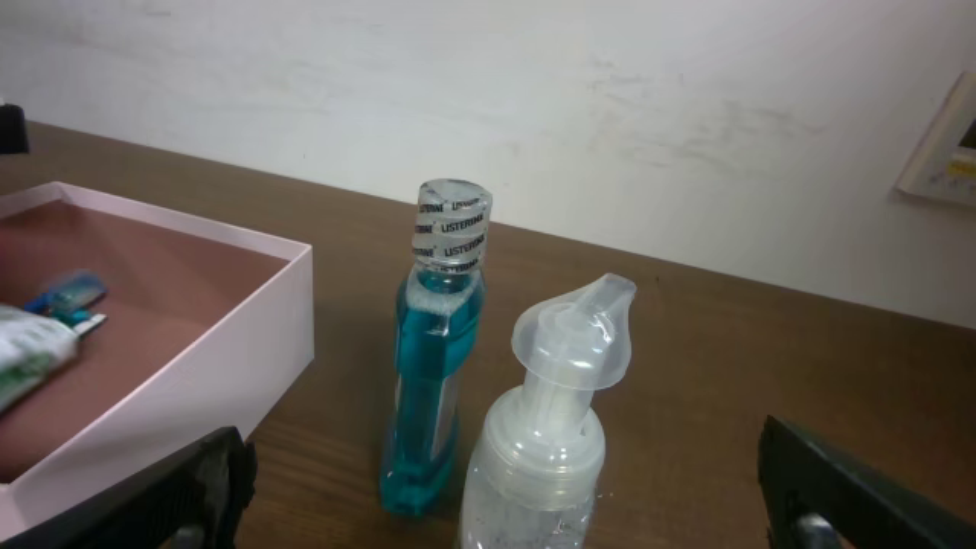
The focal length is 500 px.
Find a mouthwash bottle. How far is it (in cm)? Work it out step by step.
Pixel: (435, 366)
Endpoints: (396, 341), (468, 353)
Apparent size = sqrt((468 - 396)^2 + (353 - 341)^2) = 73 px
Physical size: about 3.2 cm
Depth = focal length * physical size / apparent size = 500 * 3.2 / 73 = 21.9 cm
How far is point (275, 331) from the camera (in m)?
0.294
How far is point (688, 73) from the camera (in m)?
0.510
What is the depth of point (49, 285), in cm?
34.3
